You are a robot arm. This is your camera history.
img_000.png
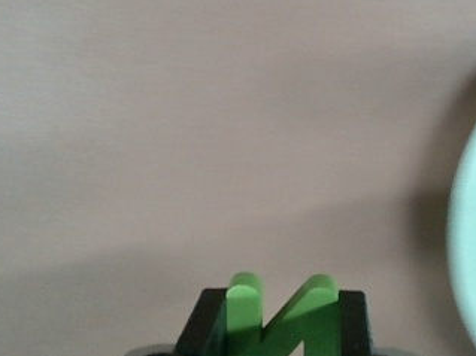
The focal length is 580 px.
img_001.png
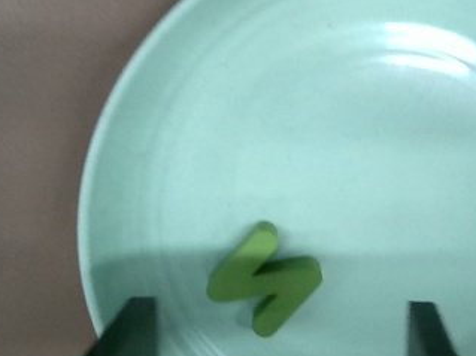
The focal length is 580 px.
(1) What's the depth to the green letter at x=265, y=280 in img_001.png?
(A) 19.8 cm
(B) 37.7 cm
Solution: A
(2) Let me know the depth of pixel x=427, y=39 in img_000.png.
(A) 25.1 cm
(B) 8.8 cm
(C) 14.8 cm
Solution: A
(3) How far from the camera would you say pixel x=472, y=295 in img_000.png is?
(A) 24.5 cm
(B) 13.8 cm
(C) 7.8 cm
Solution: A
